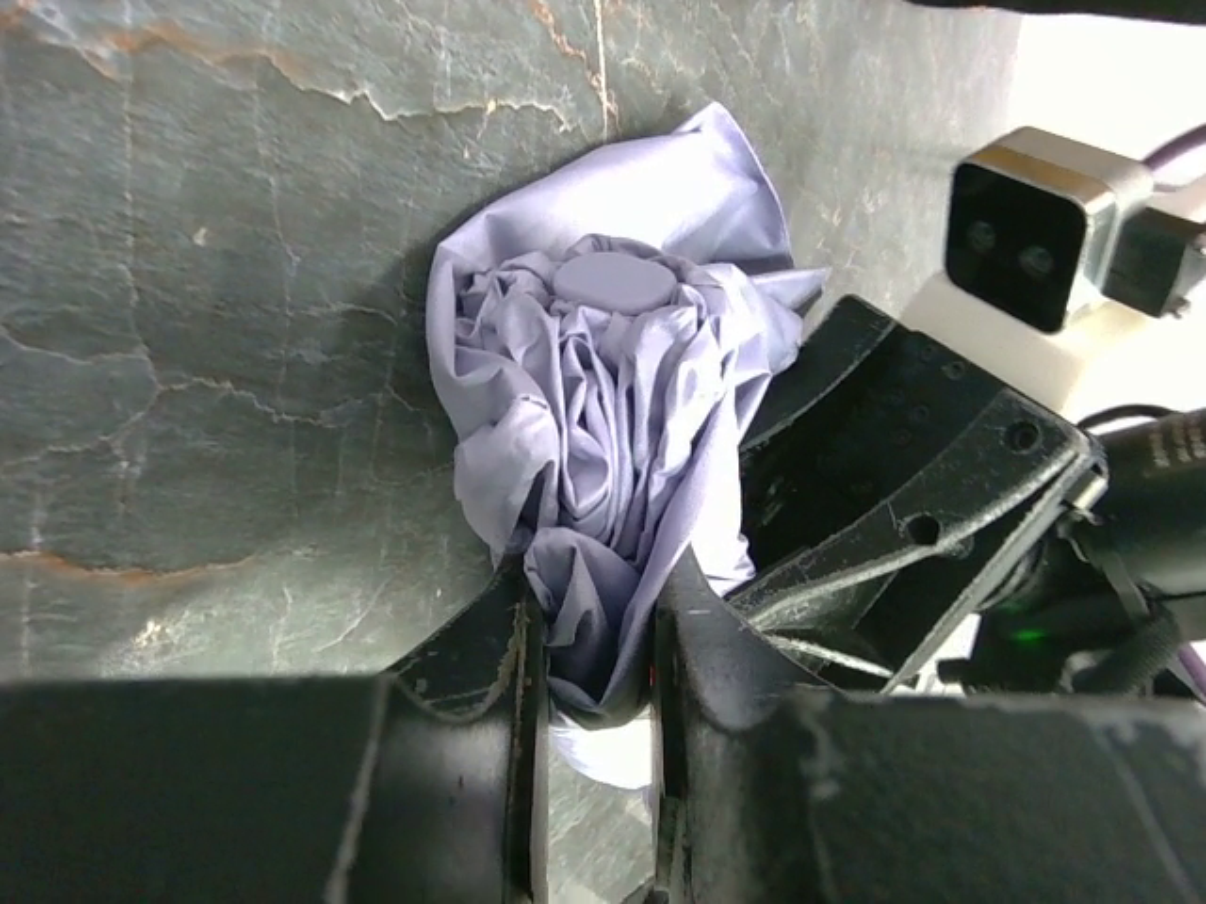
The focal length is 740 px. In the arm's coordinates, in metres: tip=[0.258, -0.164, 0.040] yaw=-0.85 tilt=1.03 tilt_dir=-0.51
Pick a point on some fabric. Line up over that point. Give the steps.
Fabric: pixel (600, 396)
Going straight down, the gripper lands at: (466, 494)
Gap right in the image: about -0.003 m
Gap up in the image: about 0.037 m
Image right, in the arm's axes = (cos(yaw), sin(yaw)) = (cos(-0.85), sin(-0.85)) = (0.660, -0.751)
Image up, in the arm's axes = (-sin(yaw), cos(yaw)) = (0.751, 0.660)
Move = gap right * image right + gap up * image up = -0.003 * (0.660, -0.751) + 0.037 * (0.751, 0.660) = (0.026, 0.027) m
New position = tip + move = (0.258, -0.164) + (0.026, 0.027) = (0.284, -0.137) m
Distance to move = sqrt(0.026^2 + 0.027^2) = 0.037 m
Lined up already (within 0.02 m)? 0.037 >= 0.02, so no
